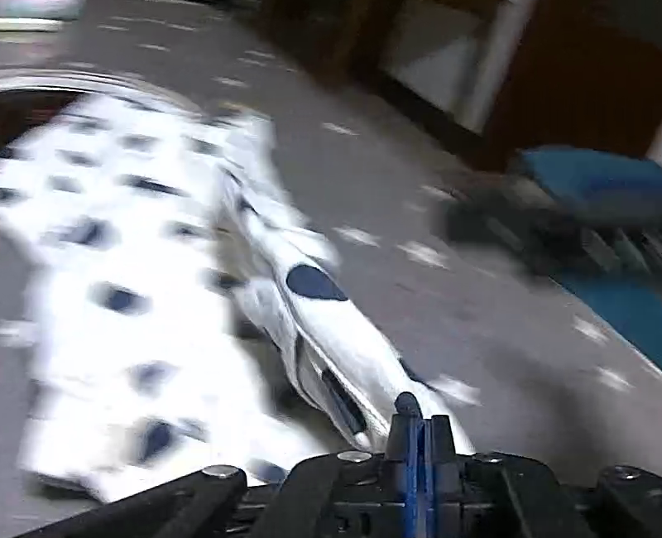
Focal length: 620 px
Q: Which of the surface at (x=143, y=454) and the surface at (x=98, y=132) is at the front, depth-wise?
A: the surface at (x=143, y=454)
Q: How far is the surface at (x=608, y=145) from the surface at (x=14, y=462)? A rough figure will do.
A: 2.4 m
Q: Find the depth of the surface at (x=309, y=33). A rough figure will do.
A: 4.0 m
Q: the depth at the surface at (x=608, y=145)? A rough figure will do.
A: 2.2 m
